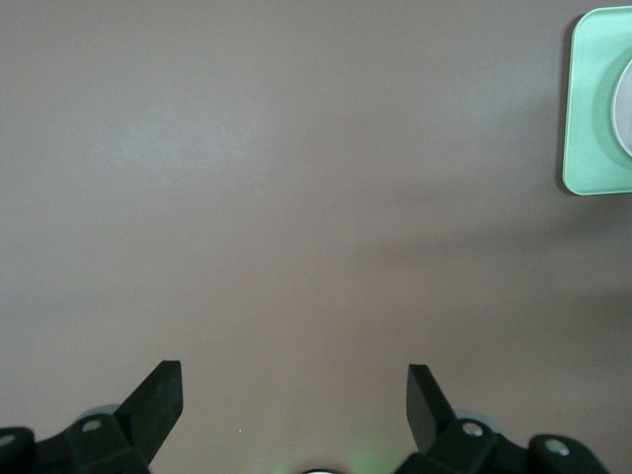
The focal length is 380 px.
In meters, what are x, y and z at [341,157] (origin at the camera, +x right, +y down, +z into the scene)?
(0.034, -0.129, 0.590)

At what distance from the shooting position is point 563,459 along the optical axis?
9.1 centimetres

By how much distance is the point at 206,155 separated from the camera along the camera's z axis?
0.589 m

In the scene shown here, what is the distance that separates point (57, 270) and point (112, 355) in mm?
168

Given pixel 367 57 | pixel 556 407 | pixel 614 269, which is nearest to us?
pixel 367 57

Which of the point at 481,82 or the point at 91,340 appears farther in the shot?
the point at 91,340

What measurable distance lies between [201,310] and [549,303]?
1.909 feet

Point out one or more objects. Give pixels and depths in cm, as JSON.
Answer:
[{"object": "tray", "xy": [592, 147], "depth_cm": 58.5}]

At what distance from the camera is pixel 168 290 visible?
0.630 meters

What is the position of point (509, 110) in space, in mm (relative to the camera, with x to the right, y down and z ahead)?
(289, -200, 578)

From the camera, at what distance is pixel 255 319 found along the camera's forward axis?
640mm

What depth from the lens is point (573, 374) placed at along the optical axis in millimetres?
662

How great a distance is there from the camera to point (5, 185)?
0.594m

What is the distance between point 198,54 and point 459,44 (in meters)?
0.384

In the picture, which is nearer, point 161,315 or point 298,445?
point 161,315

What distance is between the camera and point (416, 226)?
611 mm

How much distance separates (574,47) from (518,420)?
61.6 centimetres

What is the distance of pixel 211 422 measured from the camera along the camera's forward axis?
0.680 m
